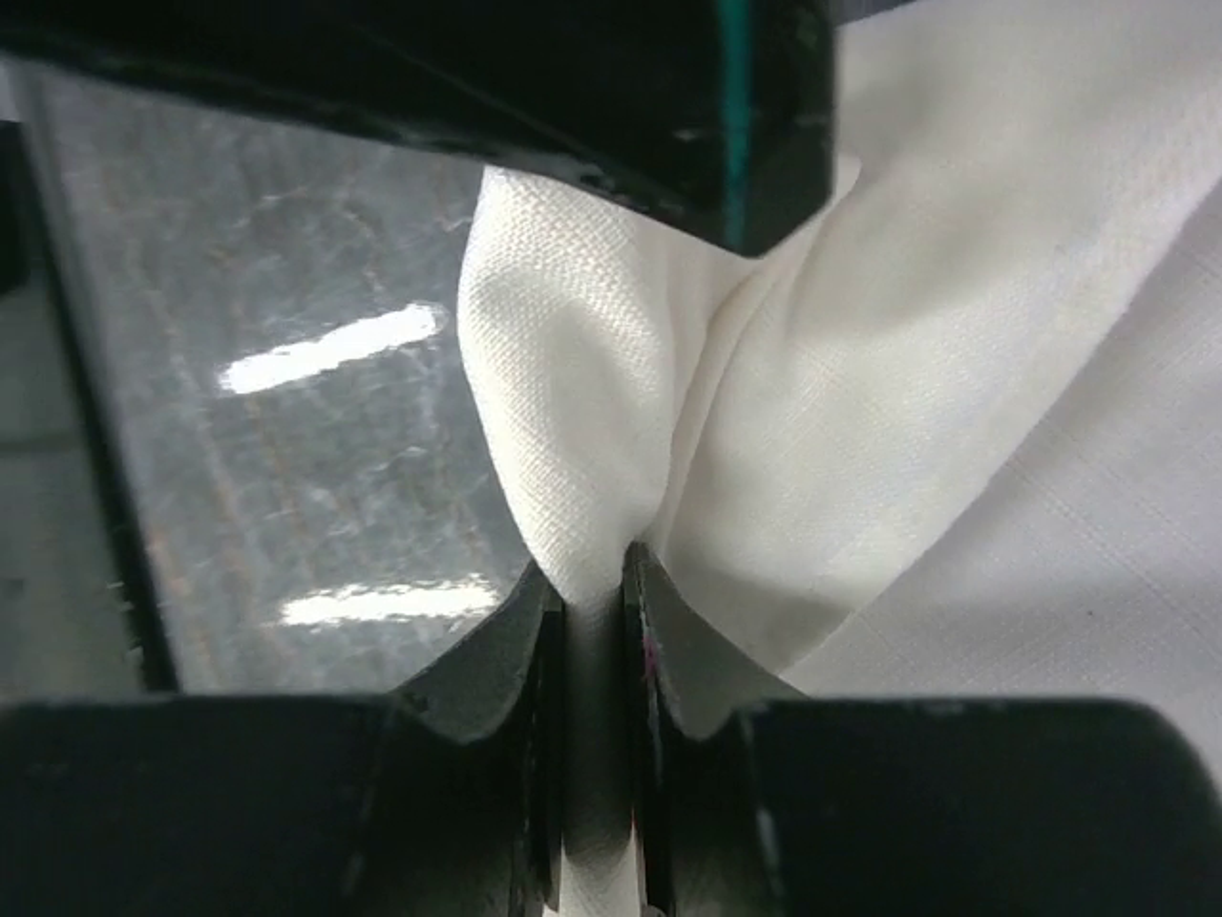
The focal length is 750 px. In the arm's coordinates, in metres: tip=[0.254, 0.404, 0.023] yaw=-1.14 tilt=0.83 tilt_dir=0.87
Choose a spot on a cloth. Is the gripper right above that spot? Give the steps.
Cloth: at (795, 415)
Spot straight below the gripper: (621, 551)
Gap right in the picture ≈ 0.038 m
Gap up in the picture ≈ 0.030 m
Picture right, in the arm's axes = (cos(yaw), sin(yaw)) = (cos(-1.14), sin(-1.14)) = (0.418, -0.909)
Picture up, in the arm's axes = (-sin(yaw), cos(yaw)) = (0.909, 0.418)
Move = gap right · picture right + gap up · picture up = 0.038 · (0.418, -0.909) + 0.030 · (0.909, 0.418) = (0.043, -0.022) m
Target = tip + move = (0.254, 0.404) + (0.043, -0.022) = (0.297, 0.382) m
Distance to move = √(0.043² + (-0.022)²) = 0.048 m
Lined up (within 0.02 m)? 0.048 ≥ 0.02, so no
